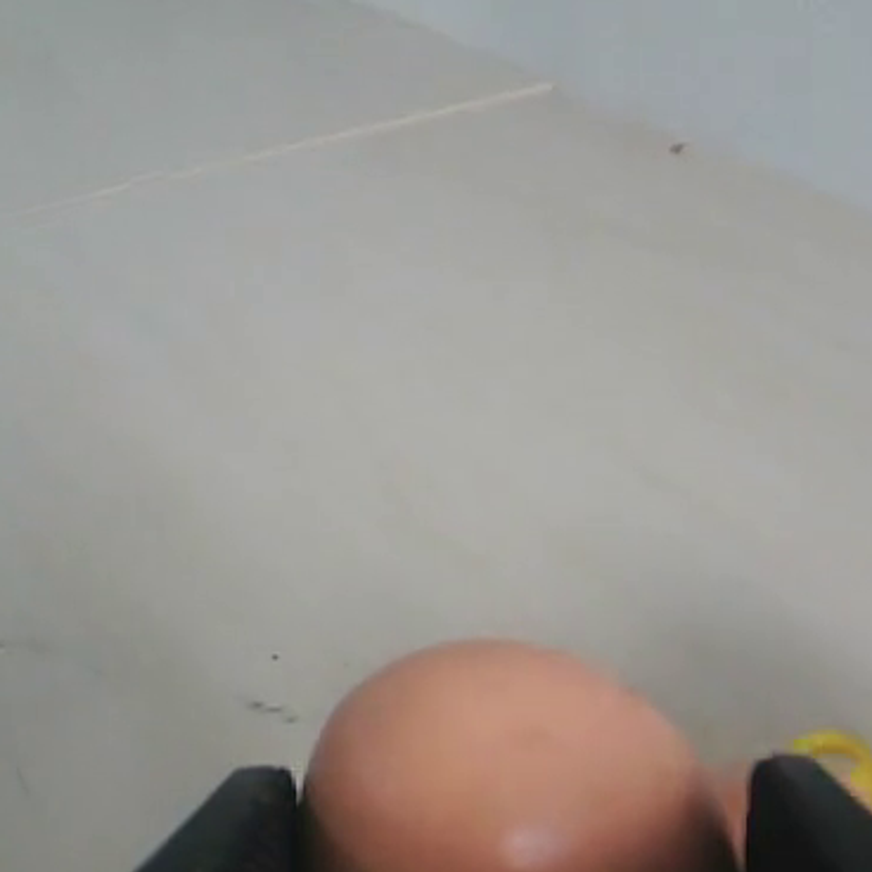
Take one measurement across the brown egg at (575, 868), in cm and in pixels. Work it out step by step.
True size ~ 4.1 cm
Edge pixels: (309, 868), (735, 868)
Size in the image = 735 - 309 = 426 px
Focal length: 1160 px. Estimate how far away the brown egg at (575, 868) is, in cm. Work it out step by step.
Depth = focal length * true size / size in the image = 1160 * 4.1 / 426 = 11.2 cm
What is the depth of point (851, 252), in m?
0.485
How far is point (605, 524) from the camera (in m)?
0.346
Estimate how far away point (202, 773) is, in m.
0.273
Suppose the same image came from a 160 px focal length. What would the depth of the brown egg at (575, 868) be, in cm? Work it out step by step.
Depth = focal length * true size / size in the image = 160 * 4.1 / 426 = 1.5 cm
